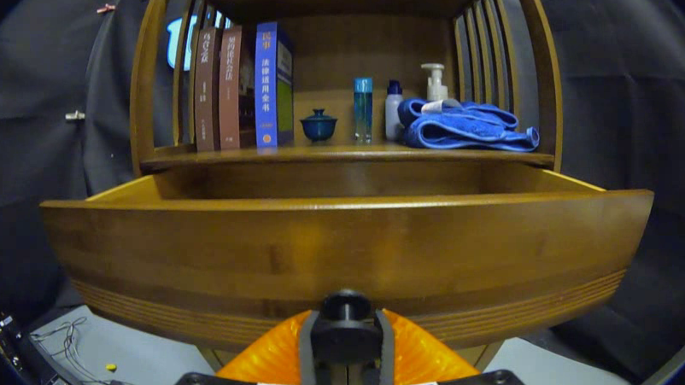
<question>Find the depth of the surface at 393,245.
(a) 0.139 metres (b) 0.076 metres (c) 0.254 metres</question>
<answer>a</answer>
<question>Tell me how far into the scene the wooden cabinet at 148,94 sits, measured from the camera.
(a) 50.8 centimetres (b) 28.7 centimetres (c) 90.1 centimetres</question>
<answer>b</answer>
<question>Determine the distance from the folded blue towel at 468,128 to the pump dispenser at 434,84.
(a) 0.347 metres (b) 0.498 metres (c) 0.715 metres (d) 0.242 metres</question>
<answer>d</answer>
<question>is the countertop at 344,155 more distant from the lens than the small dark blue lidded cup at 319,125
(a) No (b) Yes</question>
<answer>a</answer>
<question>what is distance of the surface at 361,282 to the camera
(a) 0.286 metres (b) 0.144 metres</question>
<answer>b</answer>
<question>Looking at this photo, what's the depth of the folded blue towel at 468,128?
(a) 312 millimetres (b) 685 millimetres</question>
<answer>a</answer>
